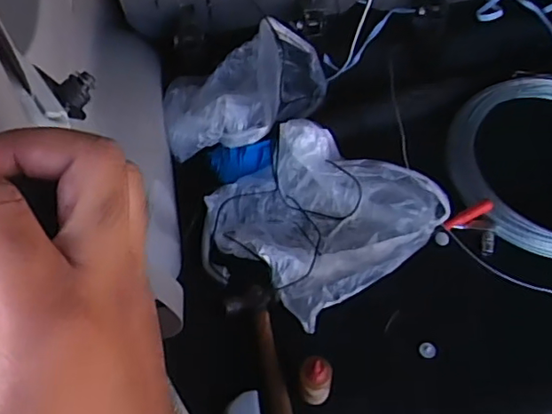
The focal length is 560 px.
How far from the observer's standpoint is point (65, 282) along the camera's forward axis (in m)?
0.17

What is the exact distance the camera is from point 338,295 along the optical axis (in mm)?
854

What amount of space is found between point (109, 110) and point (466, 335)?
804mm

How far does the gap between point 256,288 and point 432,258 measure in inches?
17.41

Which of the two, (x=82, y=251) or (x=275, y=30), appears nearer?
(x=82, y=251)

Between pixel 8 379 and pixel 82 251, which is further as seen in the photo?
pixel 82 251

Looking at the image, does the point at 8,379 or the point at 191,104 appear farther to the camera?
the point at 191,104

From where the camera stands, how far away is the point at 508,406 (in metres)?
1.04

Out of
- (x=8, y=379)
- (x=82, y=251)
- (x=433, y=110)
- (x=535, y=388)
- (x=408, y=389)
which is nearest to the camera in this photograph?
(x=8, y=379)

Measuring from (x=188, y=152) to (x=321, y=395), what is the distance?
48.9 cm

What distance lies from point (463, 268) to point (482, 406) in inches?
10.37

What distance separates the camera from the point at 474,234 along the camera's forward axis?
1.07 metres

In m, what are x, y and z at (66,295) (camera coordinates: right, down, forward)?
(-0.062, 0.026, 0.166)

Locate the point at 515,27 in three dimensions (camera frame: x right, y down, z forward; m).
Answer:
(0.573, -0.430, 1.351)

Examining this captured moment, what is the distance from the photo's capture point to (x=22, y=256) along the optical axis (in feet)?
0.53

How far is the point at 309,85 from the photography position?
1.14m

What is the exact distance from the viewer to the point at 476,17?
1.36 m

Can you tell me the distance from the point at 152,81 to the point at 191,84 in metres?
0.07

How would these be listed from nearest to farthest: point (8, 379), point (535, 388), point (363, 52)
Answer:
point (8, 379) < point (535, 388) < point (363, 52)

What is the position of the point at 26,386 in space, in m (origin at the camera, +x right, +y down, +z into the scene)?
(-0.070, 0.050, 0.159)

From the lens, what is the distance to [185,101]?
108.4 centimetres

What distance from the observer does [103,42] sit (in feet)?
3.44

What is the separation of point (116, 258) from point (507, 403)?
40.85 inches
